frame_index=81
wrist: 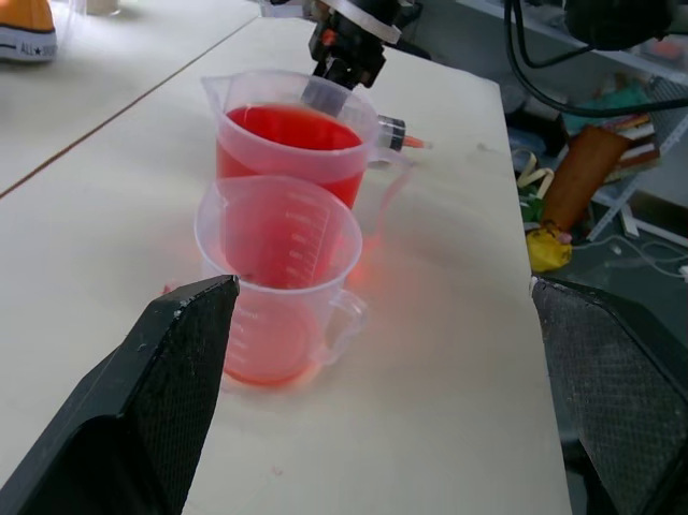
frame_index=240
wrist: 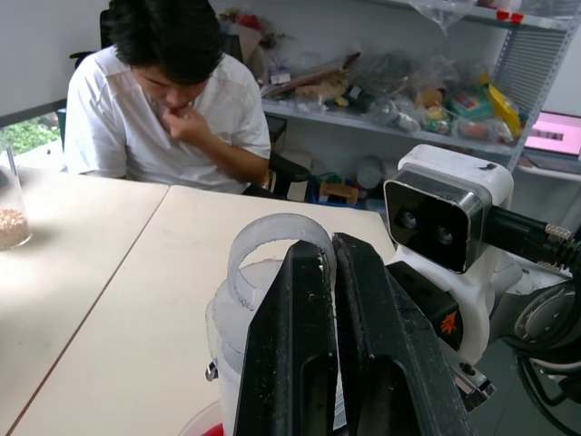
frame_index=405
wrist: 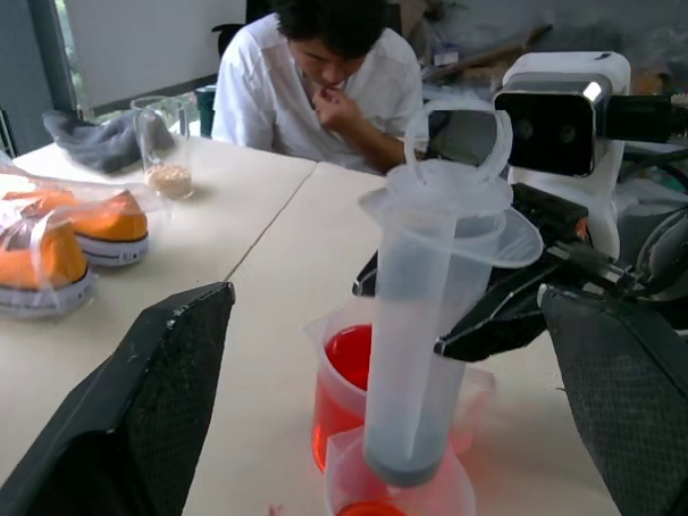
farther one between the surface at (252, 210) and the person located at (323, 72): the person located at (323, 72)
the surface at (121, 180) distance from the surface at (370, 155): 55.6 cm
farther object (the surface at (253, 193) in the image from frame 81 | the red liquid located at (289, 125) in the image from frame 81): the red liquid located at (289, 125) in the image from frame 81
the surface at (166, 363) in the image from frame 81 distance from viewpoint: 6.5 cm
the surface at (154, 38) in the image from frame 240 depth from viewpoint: 66.0 cm
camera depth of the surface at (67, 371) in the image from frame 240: 31.1 cm
